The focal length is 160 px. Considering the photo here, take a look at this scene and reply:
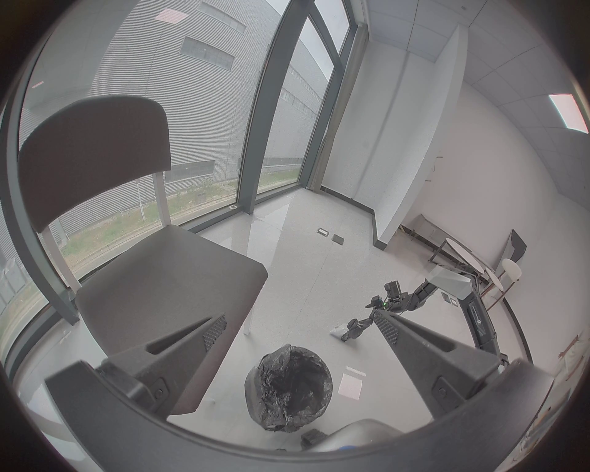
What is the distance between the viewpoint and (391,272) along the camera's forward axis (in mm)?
1374

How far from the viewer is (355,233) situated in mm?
1828

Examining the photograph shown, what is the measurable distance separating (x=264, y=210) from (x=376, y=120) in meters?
2.274

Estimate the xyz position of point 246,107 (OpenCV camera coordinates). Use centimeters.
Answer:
(-36.0, -95.8, 94.7)

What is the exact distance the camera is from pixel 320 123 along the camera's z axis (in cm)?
211.2

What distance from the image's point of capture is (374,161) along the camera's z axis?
2316 mm

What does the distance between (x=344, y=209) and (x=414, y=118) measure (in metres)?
1.881

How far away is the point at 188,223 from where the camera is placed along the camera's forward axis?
1009 millimetres

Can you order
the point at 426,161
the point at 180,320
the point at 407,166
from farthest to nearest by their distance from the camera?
the point at 407,166 > the point at 426,161 > the point at 180,320

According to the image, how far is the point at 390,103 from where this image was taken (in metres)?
1.784

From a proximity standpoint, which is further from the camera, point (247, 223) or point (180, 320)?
point (247, 223)

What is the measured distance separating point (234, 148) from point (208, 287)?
1.143 meters

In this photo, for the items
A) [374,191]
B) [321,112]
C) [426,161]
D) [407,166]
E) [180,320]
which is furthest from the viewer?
[374,191]

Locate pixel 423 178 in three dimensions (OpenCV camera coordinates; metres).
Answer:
(1.235, -0.561, 1.215)

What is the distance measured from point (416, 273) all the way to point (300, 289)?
1449 mm

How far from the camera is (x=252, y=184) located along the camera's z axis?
1311mm

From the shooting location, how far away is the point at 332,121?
2053mm

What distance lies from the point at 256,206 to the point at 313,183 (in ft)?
4.322

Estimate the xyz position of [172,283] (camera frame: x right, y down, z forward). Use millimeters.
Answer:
(-264, 102, 282)

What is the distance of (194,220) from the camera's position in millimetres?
1054

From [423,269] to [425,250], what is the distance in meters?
0.794

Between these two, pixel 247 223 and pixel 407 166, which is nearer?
pixel 247 223

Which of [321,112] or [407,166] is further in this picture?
[321,112]
